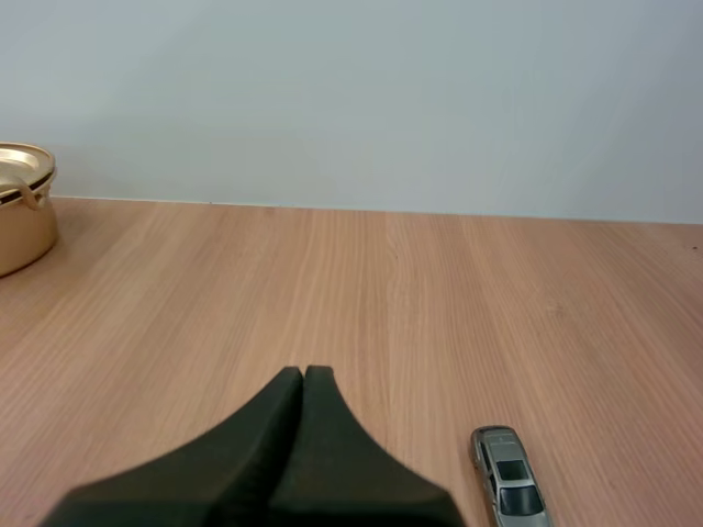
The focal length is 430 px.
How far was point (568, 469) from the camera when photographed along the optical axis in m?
0.235

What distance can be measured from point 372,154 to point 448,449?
30.8cm

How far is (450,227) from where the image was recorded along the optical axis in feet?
1.503

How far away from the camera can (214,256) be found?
402mm

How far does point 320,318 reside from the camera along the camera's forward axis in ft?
1.095

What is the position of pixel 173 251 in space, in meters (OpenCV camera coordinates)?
(-0.173, -0.015, 0.405)

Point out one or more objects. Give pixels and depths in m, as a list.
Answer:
- small silver toy car (505, 483): 0.207 m

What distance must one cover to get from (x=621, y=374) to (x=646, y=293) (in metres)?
0.117

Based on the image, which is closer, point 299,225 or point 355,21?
point 355,21

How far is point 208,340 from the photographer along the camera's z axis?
1.017 ft

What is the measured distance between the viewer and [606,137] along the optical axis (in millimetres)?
433

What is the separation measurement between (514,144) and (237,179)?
11.80 inches

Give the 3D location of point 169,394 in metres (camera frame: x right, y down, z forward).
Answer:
(-0.117, 0.081, 0.270)

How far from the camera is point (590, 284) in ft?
1.243

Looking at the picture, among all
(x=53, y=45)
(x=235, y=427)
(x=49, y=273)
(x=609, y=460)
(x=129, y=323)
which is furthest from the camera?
(x=53, y=45)

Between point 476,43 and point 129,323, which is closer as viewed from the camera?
point 129,323

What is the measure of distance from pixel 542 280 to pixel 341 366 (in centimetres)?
20.8

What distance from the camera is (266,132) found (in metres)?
0.442
